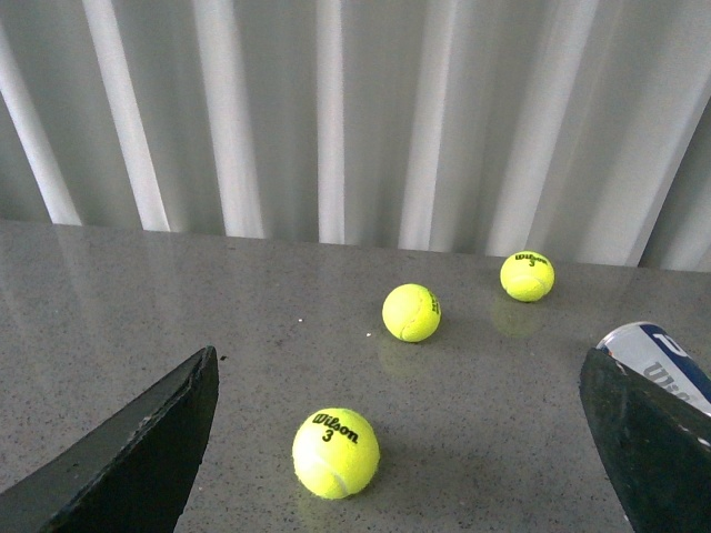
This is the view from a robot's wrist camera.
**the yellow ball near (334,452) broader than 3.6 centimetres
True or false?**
true

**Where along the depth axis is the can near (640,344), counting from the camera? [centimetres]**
Maybe 35.9 centimetres.

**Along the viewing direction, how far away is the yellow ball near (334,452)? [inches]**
Approximately 12.6 inches.

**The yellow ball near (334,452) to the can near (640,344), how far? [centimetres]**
The distance is about 26.0 centimetres.

